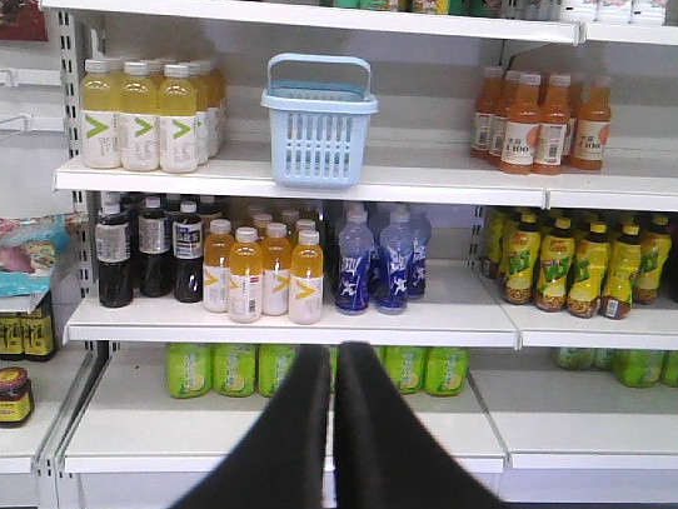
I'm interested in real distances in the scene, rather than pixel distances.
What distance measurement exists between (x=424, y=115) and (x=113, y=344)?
3.093ft

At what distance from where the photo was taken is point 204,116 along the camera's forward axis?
44.29 inches

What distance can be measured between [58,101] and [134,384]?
0.649m

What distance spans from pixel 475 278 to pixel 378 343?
0.379 meters

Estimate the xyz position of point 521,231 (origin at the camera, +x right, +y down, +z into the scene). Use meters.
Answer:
(0.387, -0.048, 1.319)

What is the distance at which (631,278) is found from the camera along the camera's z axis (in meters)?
1.299

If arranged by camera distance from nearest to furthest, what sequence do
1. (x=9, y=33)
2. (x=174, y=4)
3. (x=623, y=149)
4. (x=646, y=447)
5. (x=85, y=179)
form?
(x=174, y=4) → (x=85, y=179) → (x=9, y=33) → (x=646, y=447) → (x=623, y=149)

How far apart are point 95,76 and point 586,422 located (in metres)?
1.232

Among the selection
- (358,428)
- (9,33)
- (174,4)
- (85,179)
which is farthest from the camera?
(9,33)

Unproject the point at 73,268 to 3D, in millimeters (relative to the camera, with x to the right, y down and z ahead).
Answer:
(-607, 32, 1415)

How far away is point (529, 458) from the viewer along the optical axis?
1.296 m

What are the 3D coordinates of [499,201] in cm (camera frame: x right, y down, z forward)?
(29.7, -9.7, 114.3)

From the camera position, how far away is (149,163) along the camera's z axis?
1076 millimetres

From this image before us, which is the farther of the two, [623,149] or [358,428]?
[623,149]

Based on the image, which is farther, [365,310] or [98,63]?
[365,310]

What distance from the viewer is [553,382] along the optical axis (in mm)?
1548

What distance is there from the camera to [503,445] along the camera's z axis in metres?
1.321

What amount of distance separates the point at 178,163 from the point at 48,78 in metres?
0.464

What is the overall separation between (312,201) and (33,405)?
2.334 ft

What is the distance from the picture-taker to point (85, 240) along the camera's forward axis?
1.409 metres

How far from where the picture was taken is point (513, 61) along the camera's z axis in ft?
4.596

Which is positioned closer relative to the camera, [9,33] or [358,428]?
[358,428]

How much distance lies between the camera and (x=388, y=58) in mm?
1376
